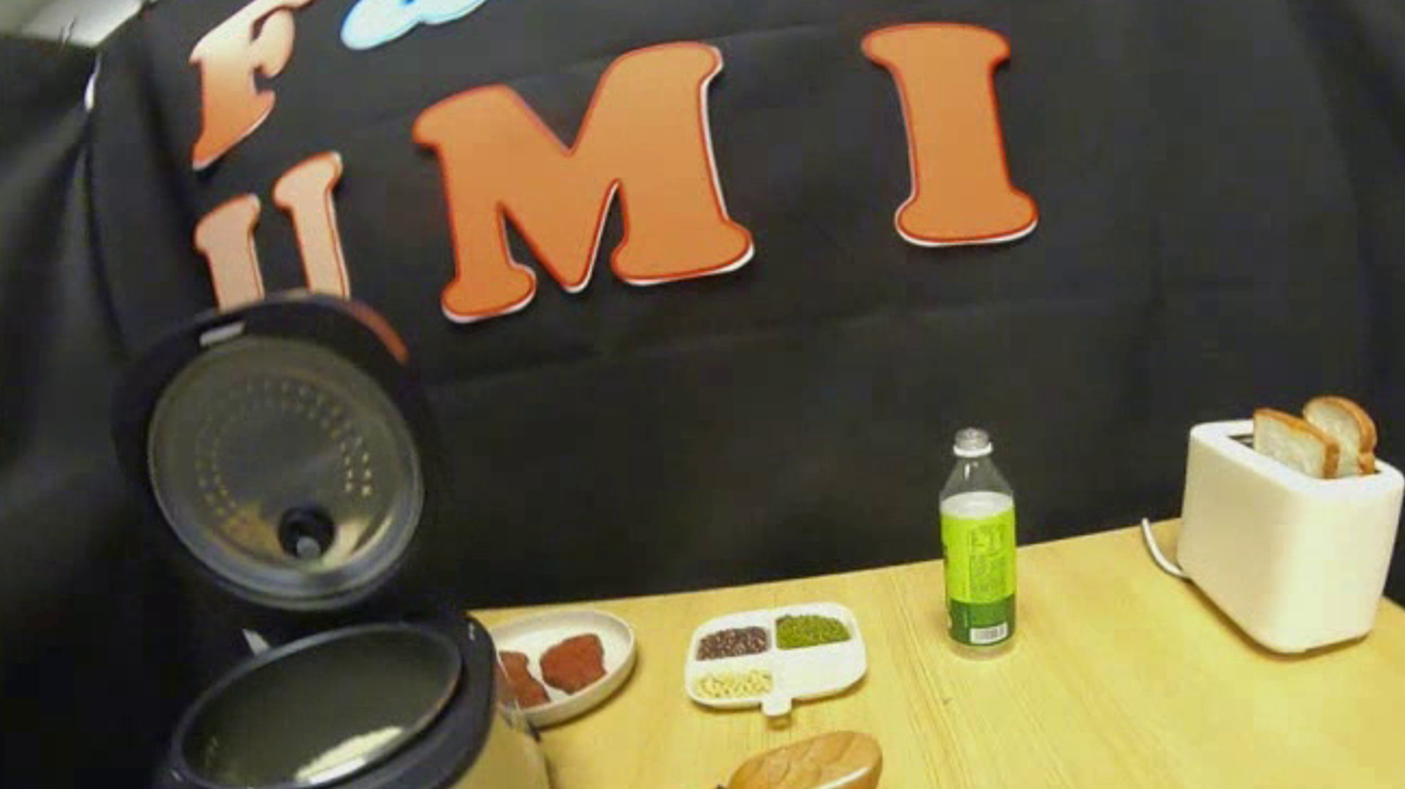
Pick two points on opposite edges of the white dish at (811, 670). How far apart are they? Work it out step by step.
Physical span ≈ 16.2 cm
Opposite edges: (685, 676), (864, 647)
Span in pixels = sqrt((864 - 685)^2 + (676 - 647)^2) = 181 px
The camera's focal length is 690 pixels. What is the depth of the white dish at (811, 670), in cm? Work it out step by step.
Distance from the camera = focal length * physical span / span in pixels = 690 * 16.2 / 181 = 61.8 cm
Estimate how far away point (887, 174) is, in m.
0.678
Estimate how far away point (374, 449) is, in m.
0.392
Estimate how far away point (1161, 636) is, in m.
0.518
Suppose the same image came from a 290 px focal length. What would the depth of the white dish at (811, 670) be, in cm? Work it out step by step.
Distance from the camera = focal length * physical span / span in pixels = 290 * 16.2 / 181 = 26.0 cm
